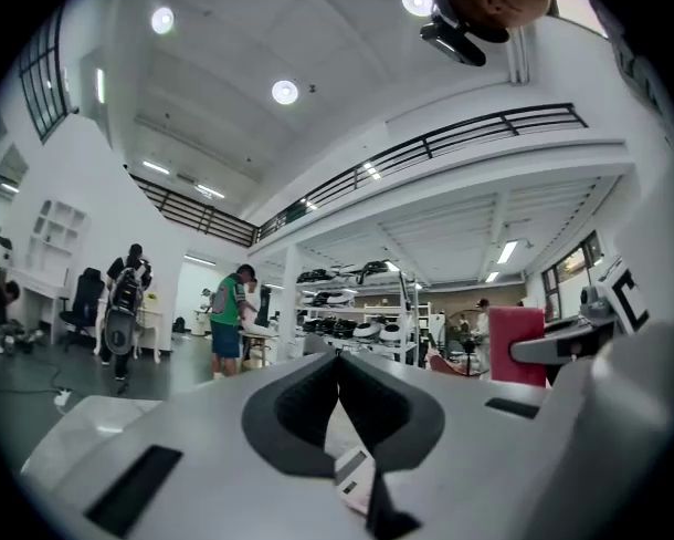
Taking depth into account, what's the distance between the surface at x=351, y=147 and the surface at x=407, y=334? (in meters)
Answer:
Around 3.94 meters.
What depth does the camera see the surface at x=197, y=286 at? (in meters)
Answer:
Around 3.81 meters.
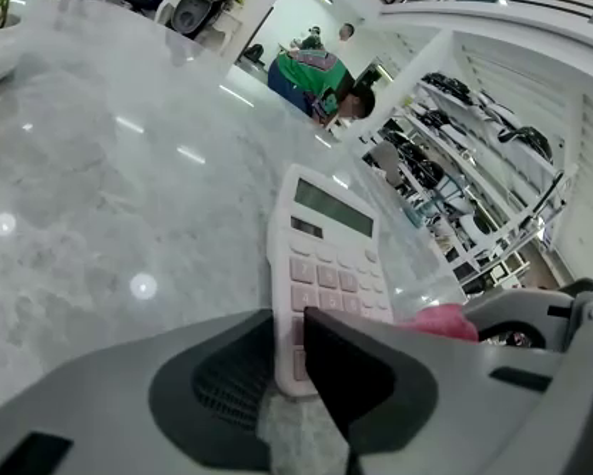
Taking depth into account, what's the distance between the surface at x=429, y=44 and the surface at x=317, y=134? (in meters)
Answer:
Around 2.85 meters.
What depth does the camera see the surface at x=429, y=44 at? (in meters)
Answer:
Around 1.70 meters.
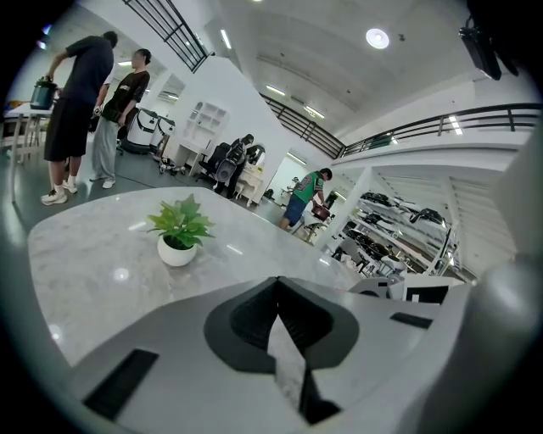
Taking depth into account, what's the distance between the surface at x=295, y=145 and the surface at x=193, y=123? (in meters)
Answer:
Around 3.30 meters.
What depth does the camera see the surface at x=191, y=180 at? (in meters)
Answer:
Around 2.48 meters.
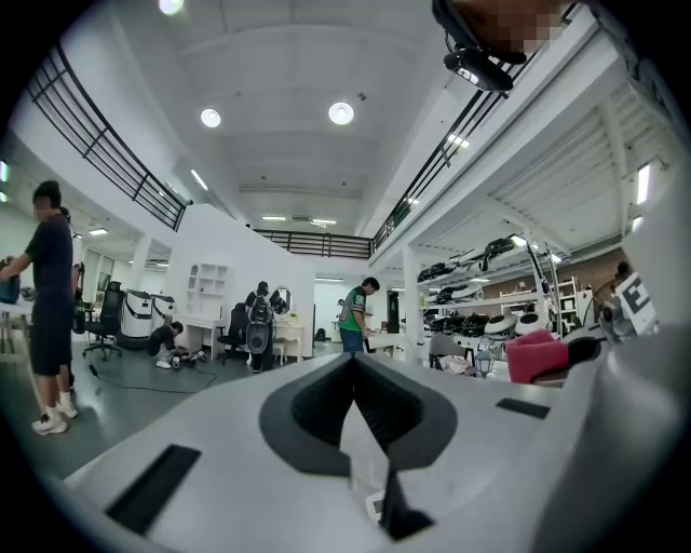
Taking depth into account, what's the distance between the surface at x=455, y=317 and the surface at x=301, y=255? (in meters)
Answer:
Around 4.23 meters.
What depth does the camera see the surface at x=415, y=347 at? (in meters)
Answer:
Around 2.40 meters.
